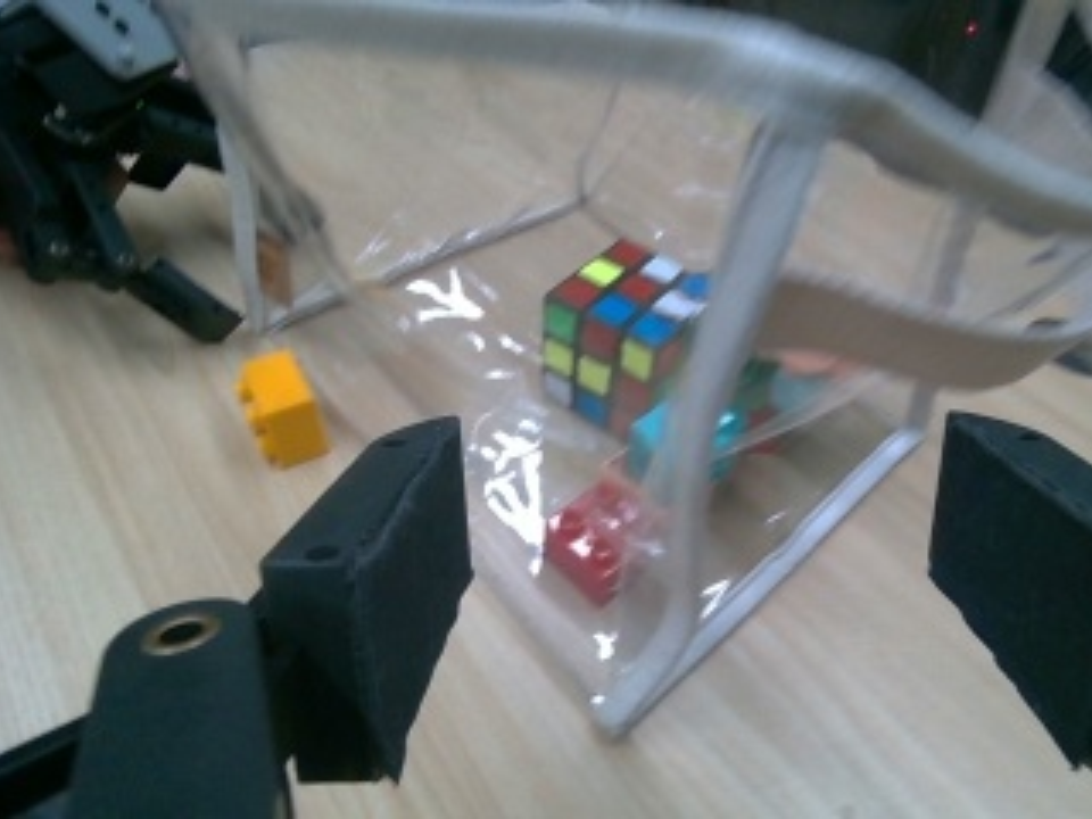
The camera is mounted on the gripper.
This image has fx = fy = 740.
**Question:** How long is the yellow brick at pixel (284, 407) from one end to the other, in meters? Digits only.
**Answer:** 0.044

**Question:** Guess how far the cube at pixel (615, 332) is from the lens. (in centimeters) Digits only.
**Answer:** 28.5

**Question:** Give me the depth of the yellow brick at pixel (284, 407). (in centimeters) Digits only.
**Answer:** 27.1

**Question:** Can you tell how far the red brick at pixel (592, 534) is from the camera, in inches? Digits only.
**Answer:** 10.4

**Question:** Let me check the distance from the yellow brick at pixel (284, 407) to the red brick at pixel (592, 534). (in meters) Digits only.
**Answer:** 0.122

